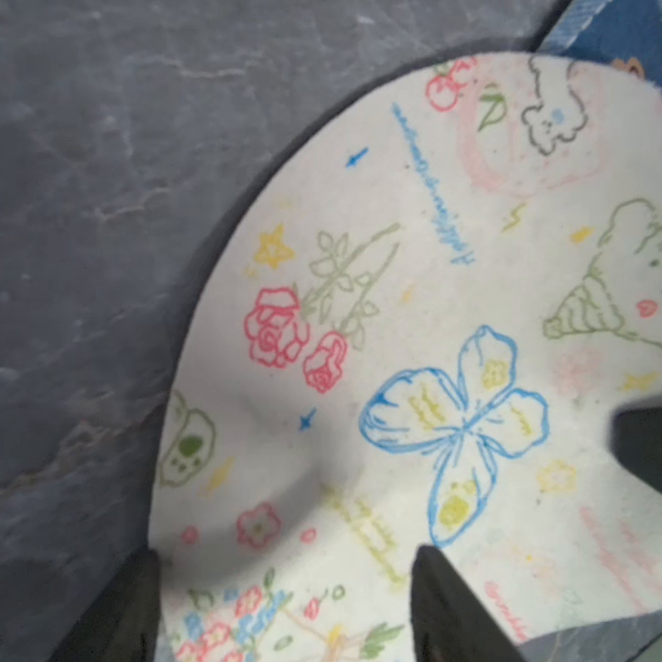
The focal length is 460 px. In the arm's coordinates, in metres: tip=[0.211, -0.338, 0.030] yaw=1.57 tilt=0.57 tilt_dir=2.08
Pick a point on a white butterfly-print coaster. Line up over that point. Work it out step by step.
White butterfly-print coaster: at (466, 371)
Spot straight below the gripper: (255, 551)
Error right in the image ≈ 0.055 m
Error up in the image ≈ 0.032 m
Image right, in the arm's axes = (cos(yaw), sin(yaw)) = (cos(1.57), sin(1.57)) = (0.001, 1.000)
Image up, in the arm's axes = (-sin(yaw), cos(yaw)) = (-1.000, 0.001)
Move = error right * image right + error up * image up = 0.055 * (0.001, 1.000) + 0.032 * (-1.000, 0.001) = (-0.032, 0.055) m
Goal = tip + move = (0.211, -0.338) + (-0.032, 0.055) = (0.179, -0.283) m
Length of the move = sqrt((-0.032)^2 + 0.055^2) = 0.064 m
Lined up already (within 0.02 m)? 0.064 >= 0.02, so no
